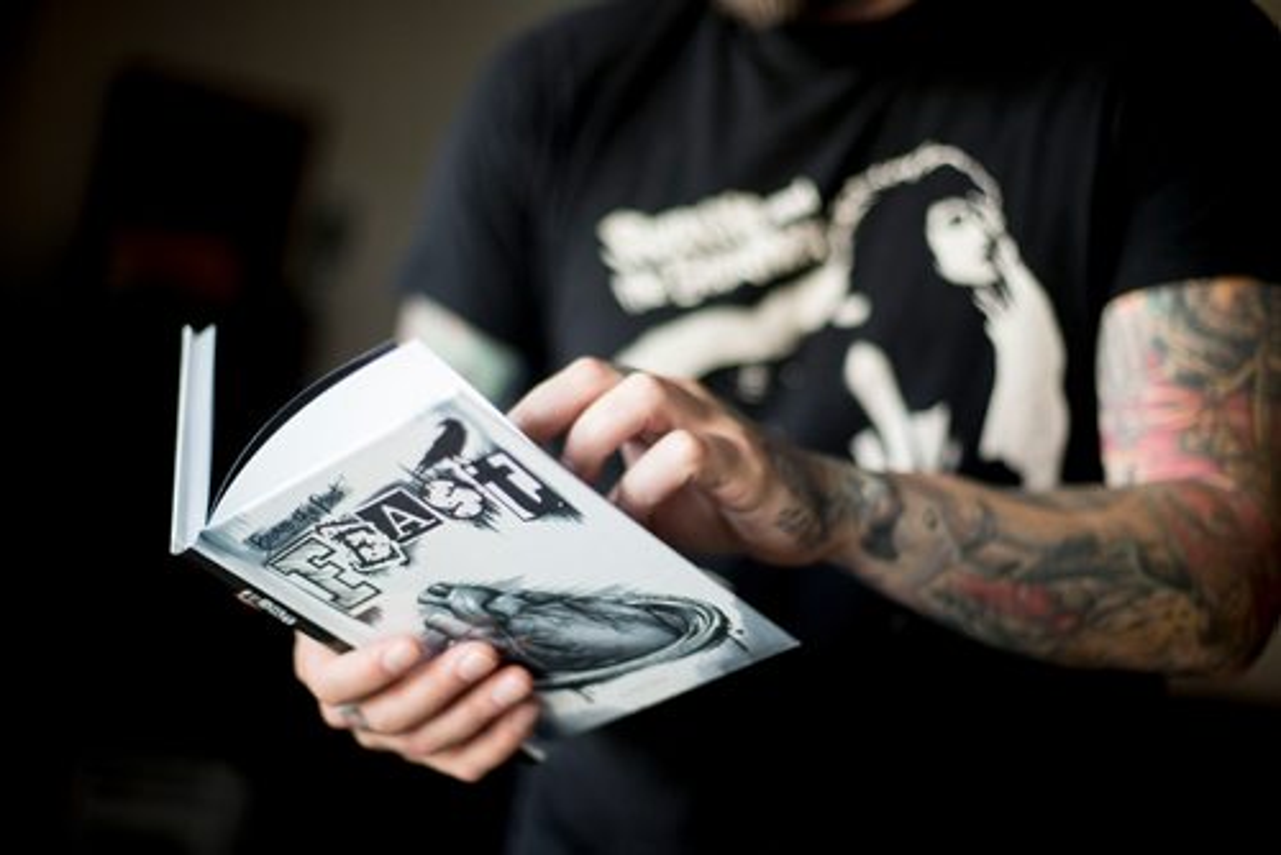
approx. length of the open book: 23.0 cm
